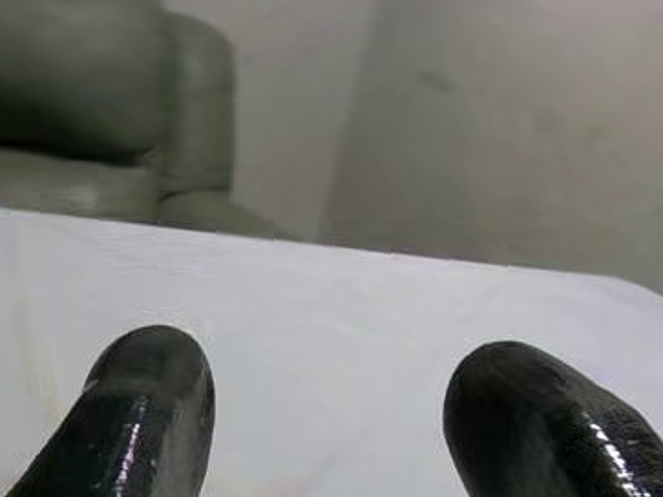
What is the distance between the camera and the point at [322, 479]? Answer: about 34.9 cm
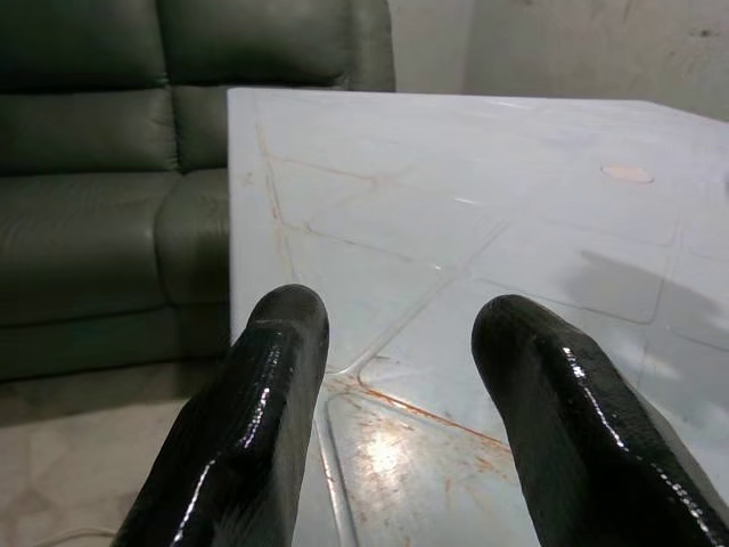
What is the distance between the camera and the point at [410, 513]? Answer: about 14.5 cm
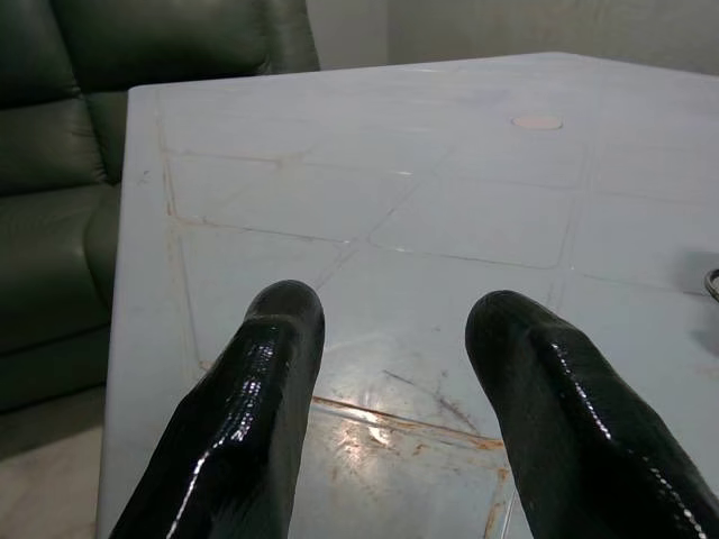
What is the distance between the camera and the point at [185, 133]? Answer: about 45.6 cm
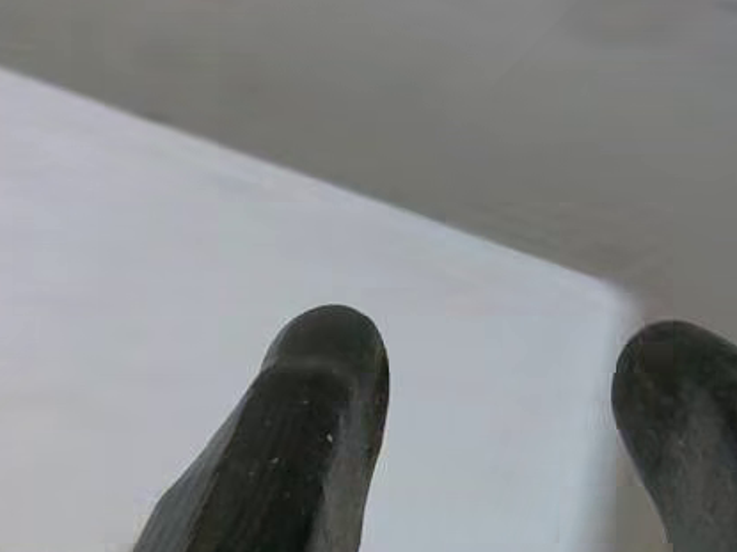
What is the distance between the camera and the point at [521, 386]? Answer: about 29.9 cm
